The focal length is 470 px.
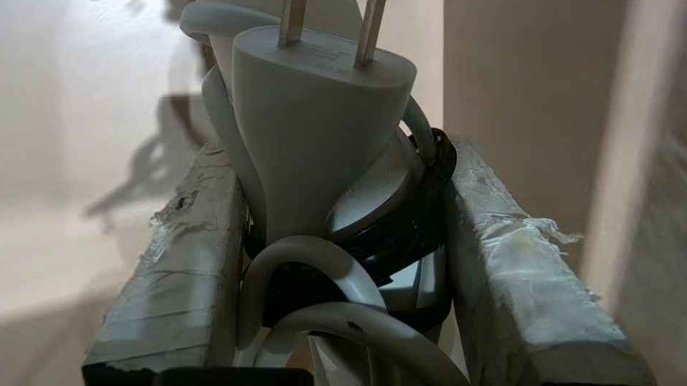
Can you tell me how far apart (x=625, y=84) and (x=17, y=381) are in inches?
27.05

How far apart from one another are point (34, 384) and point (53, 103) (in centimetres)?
36.4

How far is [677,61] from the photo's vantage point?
0.838ft

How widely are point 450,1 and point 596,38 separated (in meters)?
0.167

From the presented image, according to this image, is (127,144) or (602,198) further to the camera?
(127,144)

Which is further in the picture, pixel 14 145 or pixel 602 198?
pixel 14 145

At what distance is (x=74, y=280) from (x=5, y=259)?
0.074 meters

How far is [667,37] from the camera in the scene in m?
0.256

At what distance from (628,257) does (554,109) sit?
0.365 ft

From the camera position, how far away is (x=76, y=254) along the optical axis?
498mm

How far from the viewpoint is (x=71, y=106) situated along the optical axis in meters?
0.434

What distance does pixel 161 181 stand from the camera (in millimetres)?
497

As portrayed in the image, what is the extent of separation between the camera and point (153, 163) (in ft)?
1.591

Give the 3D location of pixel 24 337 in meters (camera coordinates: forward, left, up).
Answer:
(0.520, 0.375, -0.170)

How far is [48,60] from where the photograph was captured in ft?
1.350

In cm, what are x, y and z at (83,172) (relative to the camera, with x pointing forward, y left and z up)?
(46.4, 27.2, 2.1)

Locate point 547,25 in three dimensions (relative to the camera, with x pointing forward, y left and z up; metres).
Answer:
(0.333, -0.140, 0.116)

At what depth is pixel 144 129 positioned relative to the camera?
46.7 centimetres

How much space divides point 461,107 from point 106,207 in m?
0.386

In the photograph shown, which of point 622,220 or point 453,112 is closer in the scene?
point 622,220

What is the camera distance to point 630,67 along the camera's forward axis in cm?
28.1
